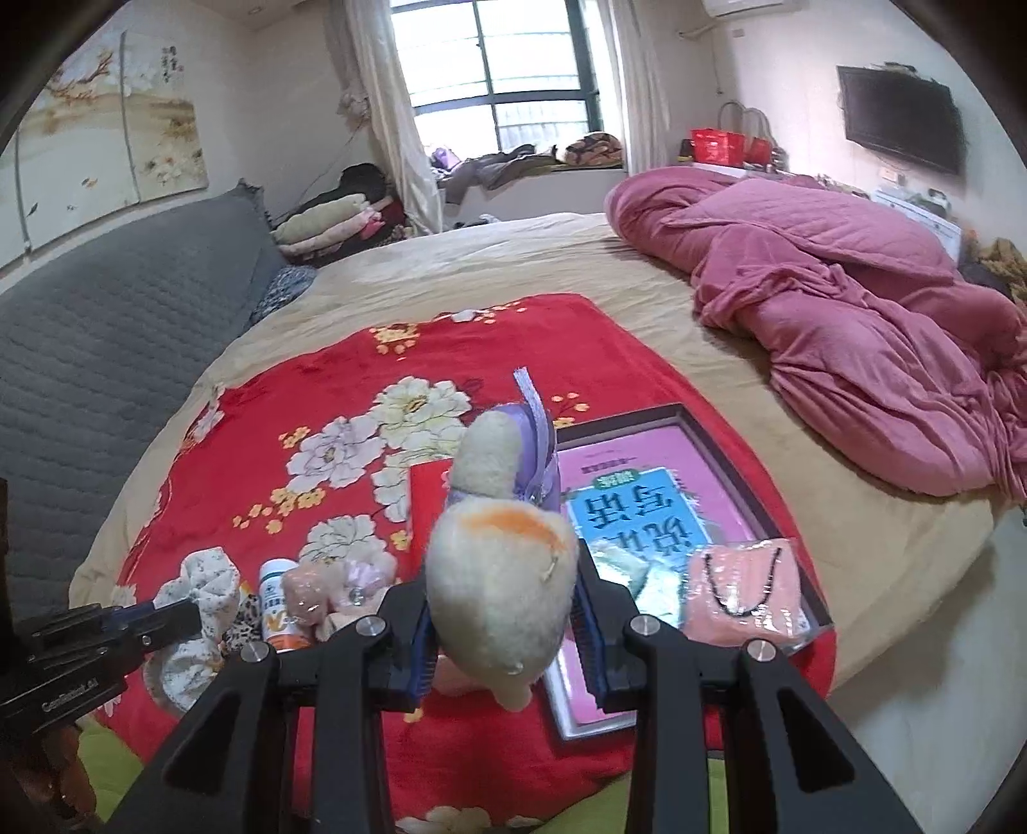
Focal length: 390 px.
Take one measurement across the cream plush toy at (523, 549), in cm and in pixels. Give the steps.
Actual span ≈ 3.3 cm
Endpoints: (434, 527), (576, 562)
Span in the image = √((576 - 434)² + (562 - 527)²) = 146 px
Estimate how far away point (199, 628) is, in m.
0.140
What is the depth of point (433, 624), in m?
0.084
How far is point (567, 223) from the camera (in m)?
1.447
